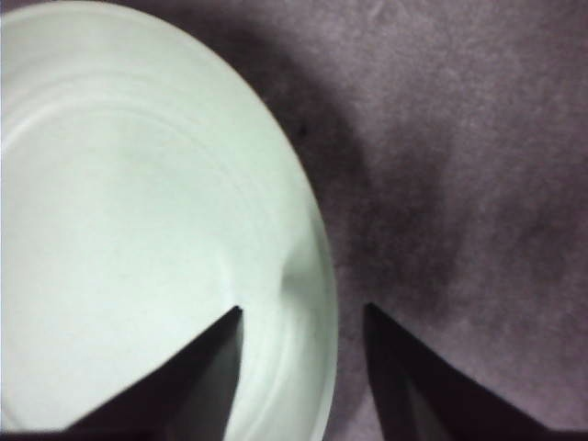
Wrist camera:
### Guess how far point [530, 396] is from the lens.
123 mm.

### Give the depth of point [314, 166] relative to the camera.
140 mm.

### Tell me whether point [50, 89] is closer to the camera than point [548, 359].
No.

